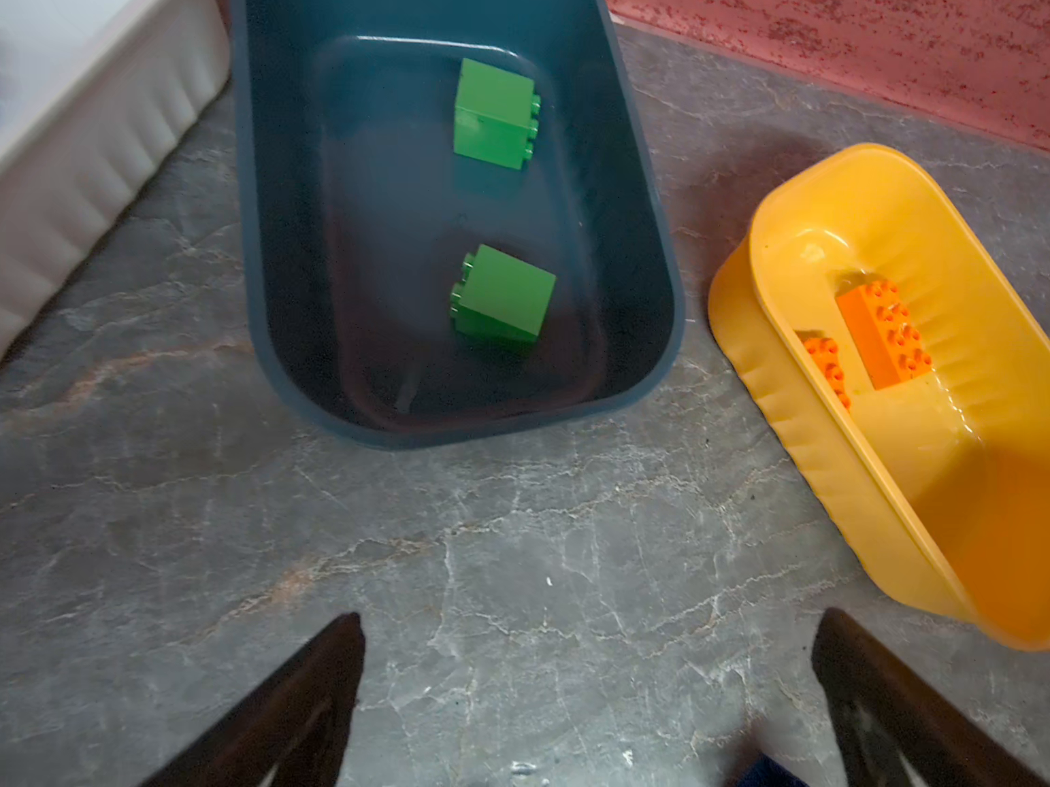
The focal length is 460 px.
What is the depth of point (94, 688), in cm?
16.5
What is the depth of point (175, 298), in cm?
20.4
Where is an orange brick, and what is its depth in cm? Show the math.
Position in the image: (887, 337)
Edge pixels: (856, 346), (910, 322)
Size in the image = √((910 - 856)² + (346 - 322)²) = 59 px
True size ≈ 3.8 cm
Distance from the camera = focal length × true size / size in the image = 460 × 3.8 / 59 = 29.6 cm
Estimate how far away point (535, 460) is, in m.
0.232
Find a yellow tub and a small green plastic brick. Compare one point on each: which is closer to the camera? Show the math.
Yellow tub: pixel (968, 476), depth ≈ 30.9 cm
Small green plastic brick: pixel (496, 105), depth ≈ 24.0 cm
Compare the depths: 24.0 < 30.9
Closer to the camera: small green plastic brick
